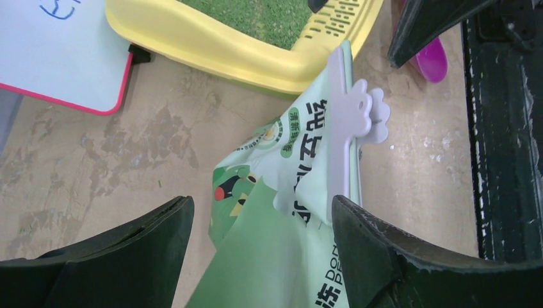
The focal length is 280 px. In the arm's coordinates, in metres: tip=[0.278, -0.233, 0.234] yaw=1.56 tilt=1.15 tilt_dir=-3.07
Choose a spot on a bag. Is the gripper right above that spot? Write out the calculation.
Bag: at (274, 269)
Going straight down, the gripper lands at: (278, 215)
Gap right in the image ≈ -0.002 m
Gap up in the image ≈ -0.037 m
Image right, in the arm's axes = (cos(yaw), sin(yaw)) = (cos(1.56), sin(1.56)) = (0.011, 1.000)
Image up, in the arm's axes = (-sin(yaw), cos(yaw)) = (-1.000, 0.011)
Move = gap right * image right + gap up * image up = -0.002 * (0.011, 1.000) + (-0.037) * (-1.000, 0.011) = (0.037, -0.002) m
New position = tip + move = (0.278, -0.233) + (0.037, -0.002) = (0.315, -0.235) m
Distance to move = sqrt(0.037^2 + (-0.002)^2) = 0.037 m
Lined up (within 0.02 m)? 0.037 >= 0.02, so no
